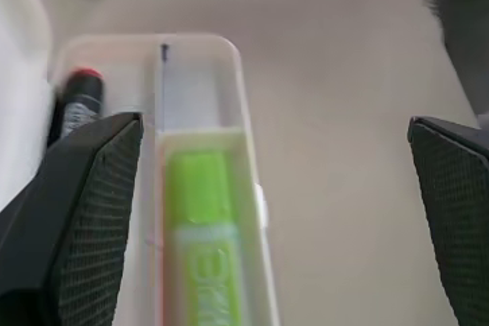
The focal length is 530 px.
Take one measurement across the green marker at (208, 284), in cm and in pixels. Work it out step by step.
Real size ≈ 2.3 cm
Endpoints: (178, 287), (242, 282)
Size in the image = √((242 − 178)² + (287 − 282)²) = 64 px
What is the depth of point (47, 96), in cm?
22.5
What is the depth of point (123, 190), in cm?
9.2
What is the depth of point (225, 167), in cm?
22.9
